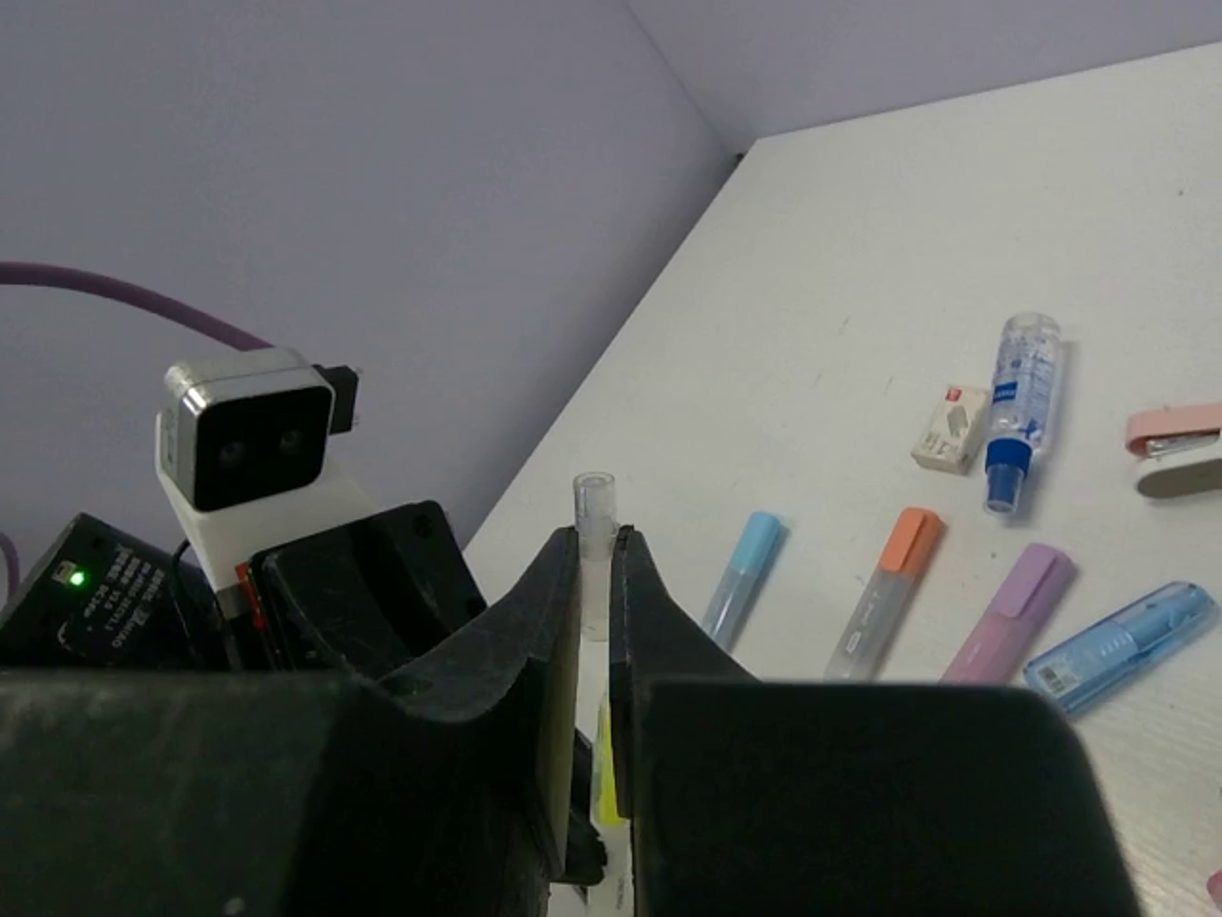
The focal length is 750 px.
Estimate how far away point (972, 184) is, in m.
0.593
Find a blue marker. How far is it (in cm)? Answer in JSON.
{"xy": [749, 564], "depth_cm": 49.6}
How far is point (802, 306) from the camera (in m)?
0.644
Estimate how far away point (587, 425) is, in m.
0.762
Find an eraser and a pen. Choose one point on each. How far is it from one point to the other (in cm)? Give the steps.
Eraser: at (951, 438), depth: about 44.9 cm
Pen: at (1135, 639), depth: about 32.9 cm
Offset across the image: about 9.6 cm
Depth offset = 44.9 - 32.9 = 12.0 cm
Total distance = sqrt(offset across the image^2 + depth offset^2) = sqrt(9.6^2 + 12.0^2) = 15.4 cm
